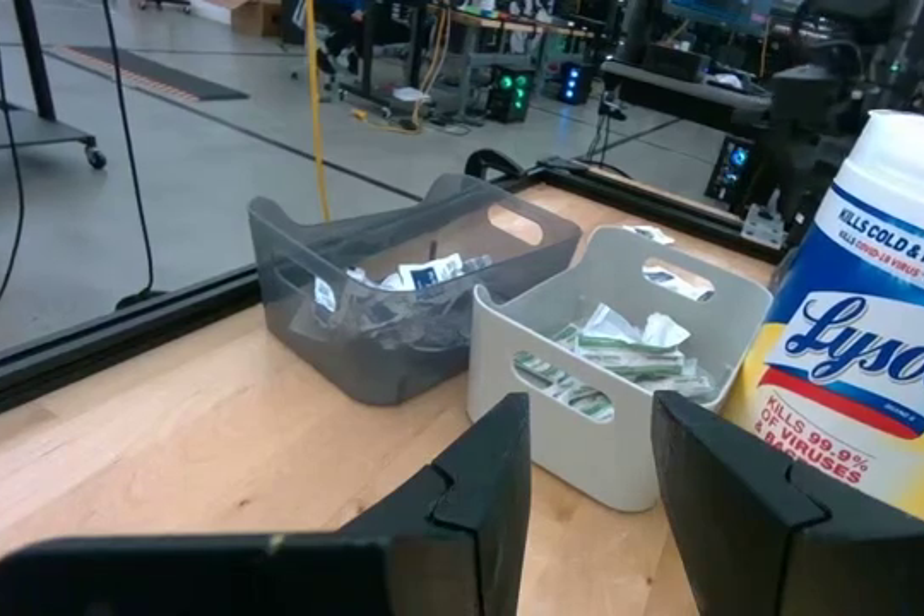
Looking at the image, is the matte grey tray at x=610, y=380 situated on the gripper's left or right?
right
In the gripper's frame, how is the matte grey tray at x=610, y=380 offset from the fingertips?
right: 23 millimetres, down: 61 millimetres, forward: 134 millimetres
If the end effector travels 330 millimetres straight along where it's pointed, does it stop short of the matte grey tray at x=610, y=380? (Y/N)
N
